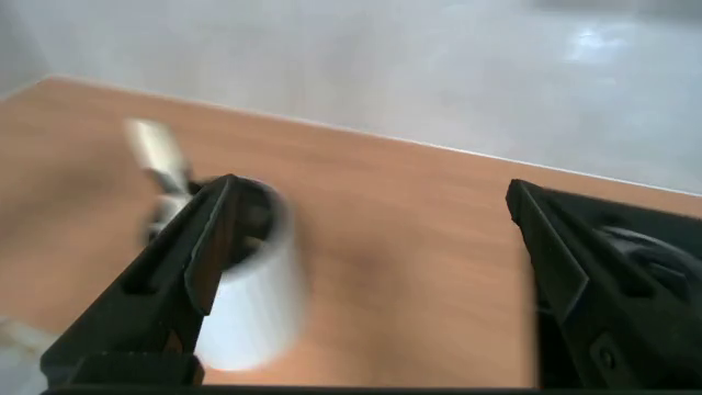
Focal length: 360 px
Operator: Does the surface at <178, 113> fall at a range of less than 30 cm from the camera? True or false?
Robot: False.
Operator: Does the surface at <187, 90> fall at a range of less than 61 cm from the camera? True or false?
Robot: False.
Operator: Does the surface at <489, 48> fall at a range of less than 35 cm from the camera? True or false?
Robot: False.
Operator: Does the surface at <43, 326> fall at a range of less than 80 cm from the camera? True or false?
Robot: True.
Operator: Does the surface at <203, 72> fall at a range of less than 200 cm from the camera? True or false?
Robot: True.
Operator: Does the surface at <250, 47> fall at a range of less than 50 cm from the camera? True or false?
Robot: False.
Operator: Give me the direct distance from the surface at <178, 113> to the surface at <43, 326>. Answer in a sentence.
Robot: The Euclidean distance from the surface at <178, 113> to the surface at <43, 326> measures 50.0 cm.
